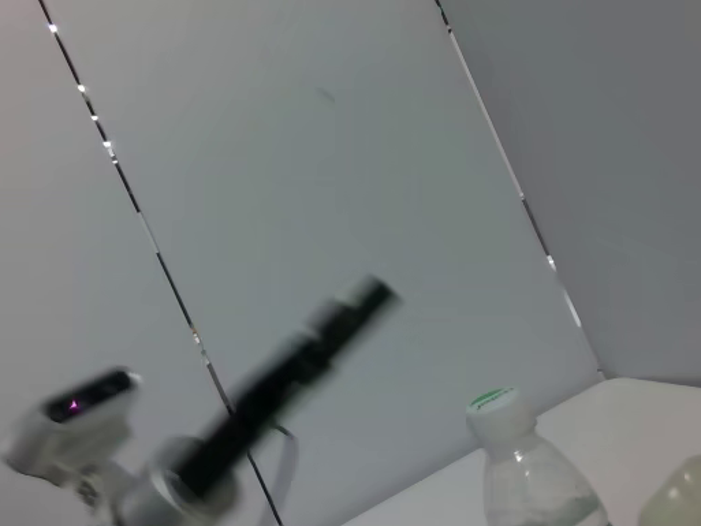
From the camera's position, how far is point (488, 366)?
941 mm

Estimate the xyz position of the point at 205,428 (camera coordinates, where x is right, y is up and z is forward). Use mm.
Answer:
(-151, -172, 869)

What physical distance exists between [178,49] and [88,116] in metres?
0.117

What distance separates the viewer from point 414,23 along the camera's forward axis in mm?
927

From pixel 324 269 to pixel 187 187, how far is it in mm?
170

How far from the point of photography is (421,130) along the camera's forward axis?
926mm

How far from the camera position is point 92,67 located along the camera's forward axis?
845 mm

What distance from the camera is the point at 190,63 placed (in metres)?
0.868

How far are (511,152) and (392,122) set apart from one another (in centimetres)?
13.9

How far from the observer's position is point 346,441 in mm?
903

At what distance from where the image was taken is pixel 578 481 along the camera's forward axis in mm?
419

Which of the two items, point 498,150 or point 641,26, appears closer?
point 641,26

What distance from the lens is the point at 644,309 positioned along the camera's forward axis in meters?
0.844

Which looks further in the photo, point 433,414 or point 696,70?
point 433,414

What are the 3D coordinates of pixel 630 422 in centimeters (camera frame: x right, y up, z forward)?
(27.0, -15.4, 81.0)

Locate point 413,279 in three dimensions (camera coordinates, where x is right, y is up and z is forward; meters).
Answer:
(0.070, -0.018, 0.922)

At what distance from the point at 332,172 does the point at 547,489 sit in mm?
548

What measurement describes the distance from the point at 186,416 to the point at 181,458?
1.157ft

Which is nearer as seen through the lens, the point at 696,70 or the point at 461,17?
the point at 696,70

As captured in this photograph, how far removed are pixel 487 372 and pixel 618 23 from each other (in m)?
0.409

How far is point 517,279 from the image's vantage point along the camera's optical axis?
0.949 meters
